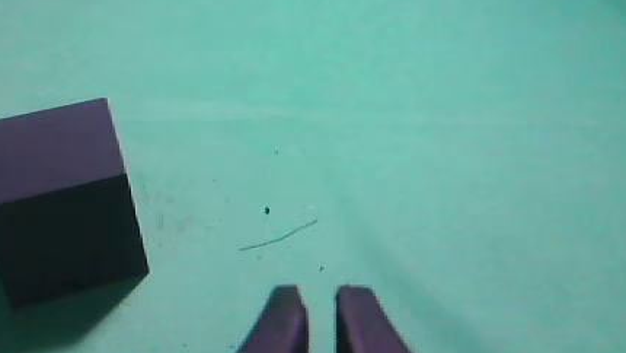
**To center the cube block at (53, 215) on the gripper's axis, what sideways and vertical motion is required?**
It's 0.096 meters left and 0.067 meters down in the gripper's frame.

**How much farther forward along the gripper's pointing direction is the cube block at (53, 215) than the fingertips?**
About 0.135 meters.

